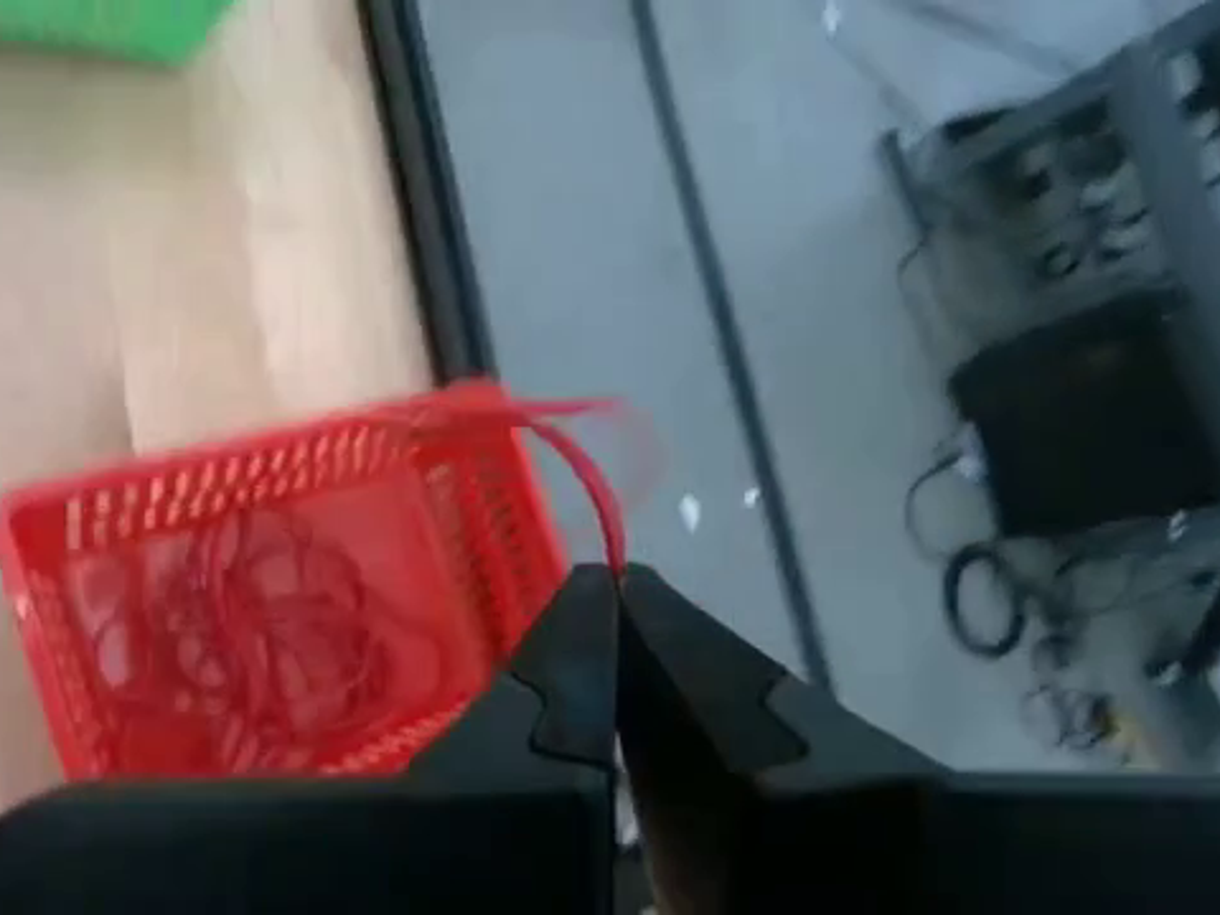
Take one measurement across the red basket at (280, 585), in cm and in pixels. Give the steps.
Physical size ≈ 15.2 cm
Edge pixels: (32, 668), (557, 548)
Size in the image = √((557 − 32)² + (668 − 548)²) = 539 px
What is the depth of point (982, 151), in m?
2.321
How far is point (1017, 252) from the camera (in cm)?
249.8
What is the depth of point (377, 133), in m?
0.343
